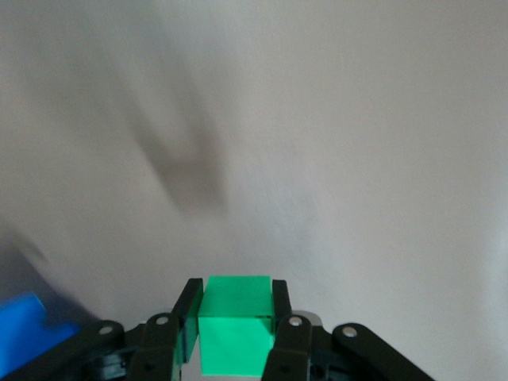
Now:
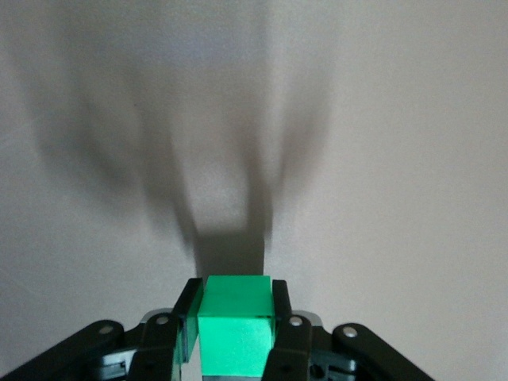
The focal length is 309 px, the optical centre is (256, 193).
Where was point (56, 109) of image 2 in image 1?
hidden
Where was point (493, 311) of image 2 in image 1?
[475, 353]
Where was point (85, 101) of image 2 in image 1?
hidden
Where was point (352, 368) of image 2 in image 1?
on the gripper
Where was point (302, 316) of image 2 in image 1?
on the gripper
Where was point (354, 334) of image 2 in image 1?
on the gripper
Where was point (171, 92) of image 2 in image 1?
hidden
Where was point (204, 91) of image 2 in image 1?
hidden
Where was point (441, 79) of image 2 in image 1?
[375, 274]
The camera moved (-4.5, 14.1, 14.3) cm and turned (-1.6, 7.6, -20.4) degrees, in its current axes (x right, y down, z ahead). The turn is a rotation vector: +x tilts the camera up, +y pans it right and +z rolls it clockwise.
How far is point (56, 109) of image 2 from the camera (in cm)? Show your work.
Match in image 1: hidden, so can't triangulate
Depth ~ 13.2 cm
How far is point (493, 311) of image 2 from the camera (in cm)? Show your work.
Match in image 1: (475, 353)
Lens distortion: small
Corrected for the turn = (475, 353) rotated by (1.6, -7.6, 20.4) degrees = (356, 386)
Parallax in x = 356 - 493 = -137 px
Pixels from centre = 356 - 256 = 100 px
Depth = (focal length * move right - pixels from centre * move ahead) / parallax = (309 * (-4.5) - 100 * 14.3) / (-137) = (-1390.5 - 1430) / (-137) = -2820.5 / (-137) = 20.6 cm
